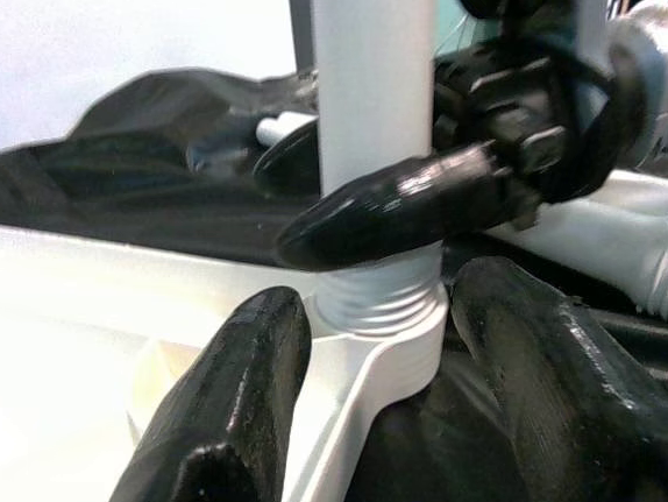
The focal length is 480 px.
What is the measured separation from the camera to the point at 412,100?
0.453 feet

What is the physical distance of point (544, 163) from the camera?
0.457 feet

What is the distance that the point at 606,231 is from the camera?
0.22 meters

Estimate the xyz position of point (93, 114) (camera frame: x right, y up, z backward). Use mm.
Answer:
(-249, 142, -485)

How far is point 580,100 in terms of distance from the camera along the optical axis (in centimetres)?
14.8

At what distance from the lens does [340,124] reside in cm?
14.2

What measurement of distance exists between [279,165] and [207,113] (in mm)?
292

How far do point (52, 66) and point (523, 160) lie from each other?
0.59 m

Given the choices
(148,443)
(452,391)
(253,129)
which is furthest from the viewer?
(253,129)

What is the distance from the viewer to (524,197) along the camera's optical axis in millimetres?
147

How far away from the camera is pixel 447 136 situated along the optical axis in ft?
0.52

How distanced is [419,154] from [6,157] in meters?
0.37

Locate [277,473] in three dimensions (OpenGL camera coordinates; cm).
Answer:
(-0.9, -3.5, -7.6)

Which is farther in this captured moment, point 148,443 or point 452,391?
point 452,391

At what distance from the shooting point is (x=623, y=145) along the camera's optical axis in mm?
158

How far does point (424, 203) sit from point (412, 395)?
0.289 feet

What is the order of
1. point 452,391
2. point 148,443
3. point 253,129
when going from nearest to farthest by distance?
point 148,443
point 452,391
point 253,129

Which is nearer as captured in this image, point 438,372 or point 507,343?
point 507,343

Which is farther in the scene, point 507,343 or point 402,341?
point 402,341

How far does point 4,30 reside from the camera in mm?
495

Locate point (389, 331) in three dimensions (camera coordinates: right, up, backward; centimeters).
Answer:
(2.0, -2.8, -16.8)

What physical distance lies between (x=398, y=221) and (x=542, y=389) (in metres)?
0.08

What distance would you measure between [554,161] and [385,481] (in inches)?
4.64
